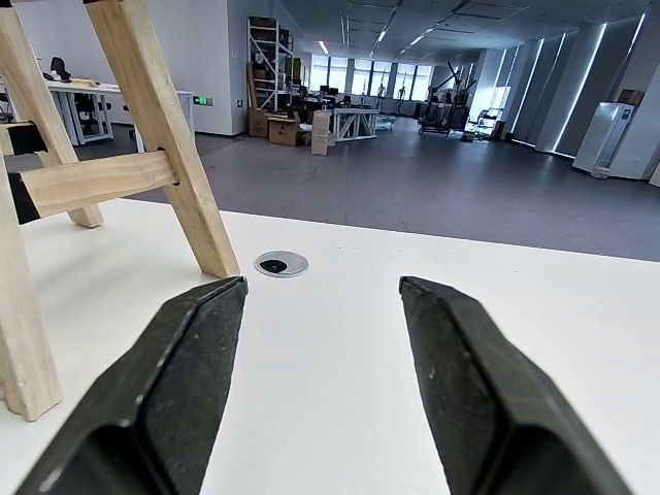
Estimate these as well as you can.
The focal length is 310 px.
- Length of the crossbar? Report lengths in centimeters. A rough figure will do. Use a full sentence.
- The estimated length of the crossbar is 9 centimetres.
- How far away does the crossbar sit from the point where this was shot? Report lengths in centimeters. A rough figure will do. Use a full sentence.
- Looking through the camera, the crossbar is about 19 centimetres away.
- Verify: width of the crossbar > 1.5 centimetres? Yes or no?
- yes
